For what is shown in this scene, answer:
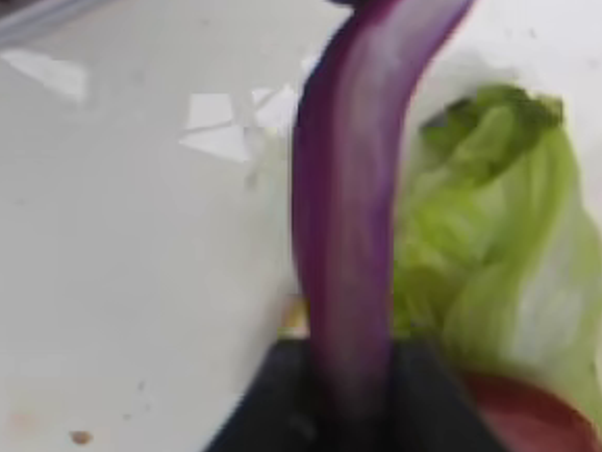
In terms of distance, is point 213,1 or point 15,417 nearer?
point 213,1

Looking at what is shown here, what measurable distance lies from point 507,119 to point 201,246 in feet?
0.23

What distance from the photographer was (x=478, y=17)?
8.01 inches

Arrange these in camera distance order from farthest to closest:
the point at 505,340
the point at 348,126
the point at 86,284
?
the point at 86,284 → the point at 505,340 → the point at 348,126

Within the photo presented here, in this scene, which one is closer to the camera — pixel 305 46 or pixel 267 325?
pixel 305 46

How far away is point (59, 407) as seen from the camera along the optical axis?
22.6cm

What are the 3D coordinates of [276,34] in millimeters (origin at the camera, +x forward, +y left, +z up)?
(200, 5, 38)

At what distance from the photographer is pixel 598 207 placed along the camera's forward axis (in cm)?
22.3

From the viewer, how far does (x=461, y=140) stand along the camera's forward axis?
0.20m

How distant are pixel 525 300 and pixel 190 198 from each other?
71 mm

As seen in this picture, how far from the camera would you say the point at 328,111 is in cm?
10.5

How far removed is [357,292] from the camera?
0.11 metres

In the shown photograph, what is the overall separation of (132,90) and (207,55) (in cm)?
1.6

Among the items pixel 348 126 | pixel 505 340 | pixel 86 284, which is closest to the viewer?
pixel 348 126

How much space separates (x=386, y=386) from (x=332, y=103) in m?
0.03

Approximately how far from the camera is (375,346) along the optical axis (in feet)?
0.35

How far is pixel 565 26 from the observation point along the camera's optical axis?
0.677ft

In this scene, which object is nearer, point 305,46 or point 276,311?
point 305,46

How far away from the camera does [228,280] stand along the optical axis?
0.719ft

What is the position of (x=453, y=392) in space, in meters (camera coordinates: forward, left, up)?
(0.102, -0.015, -0.017)

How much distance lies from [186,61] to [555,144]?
0.07 meters

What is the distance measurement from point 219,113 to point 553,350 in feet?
0.26

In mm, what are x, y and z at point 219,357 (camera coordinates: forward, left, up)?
(226, 18, -29)
